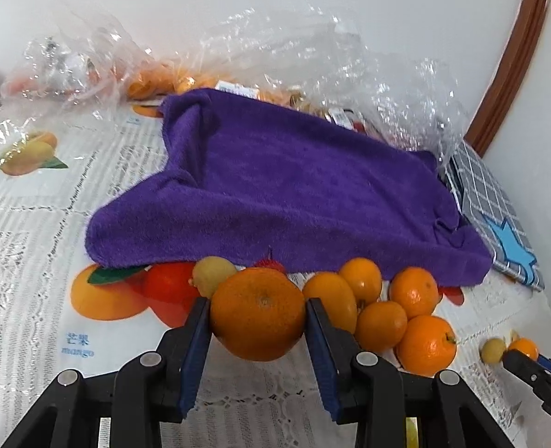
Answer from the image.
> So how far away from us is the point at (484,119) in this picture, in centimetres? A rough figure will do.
57 cm
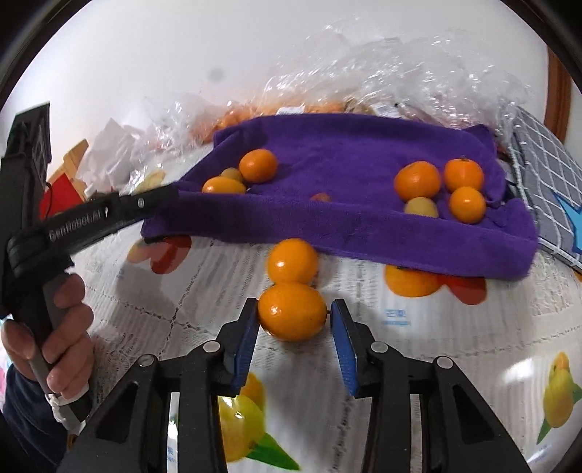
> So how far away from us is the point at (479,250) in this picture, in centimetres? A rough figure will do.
11 cm
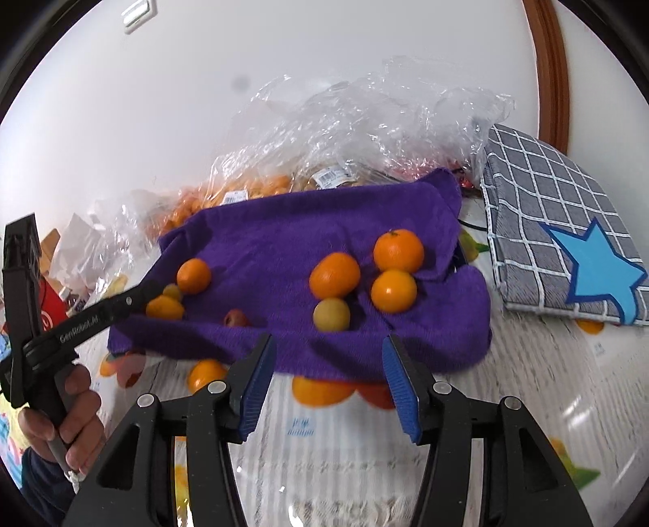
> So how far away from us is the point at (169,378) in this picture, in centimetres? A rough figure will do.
18 cm
